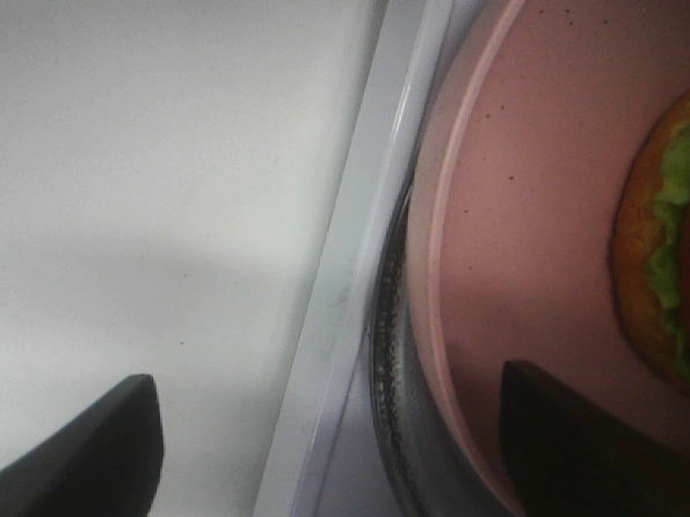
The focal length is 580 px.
The pink plate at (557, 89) is positioned to the gripper's right.
Lining my fingers up with the burger takes a sideways move of 4 in right.
For pointing at the burger, the required shift in the wrist image is up.
From where the picture was taken, the burger is about 6 in away.
